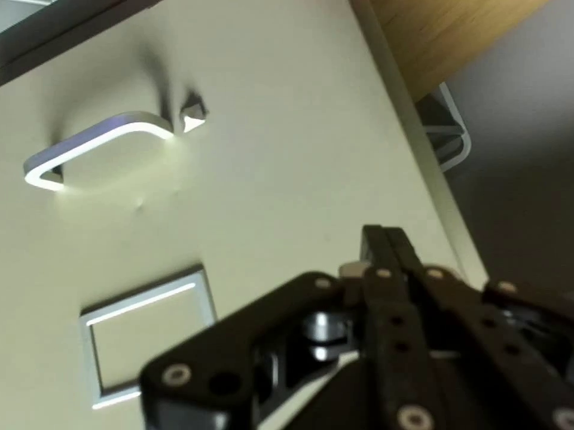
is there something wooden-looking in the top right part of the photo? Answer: yes, there's a brown wood-looking surface up there.
What's the camera's distance to the small catch at column 192, row 117? Round it. Answer: roughly 26 centimetres
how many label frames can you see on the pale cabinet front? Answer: just one
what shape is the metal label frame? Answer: it's rectangular.
Is it more than 40 centimetres from the camera to the handle at column 89, row 140? Answer yes or no. Answer: no
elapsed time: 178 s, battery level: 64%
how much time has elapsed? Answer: 178 s
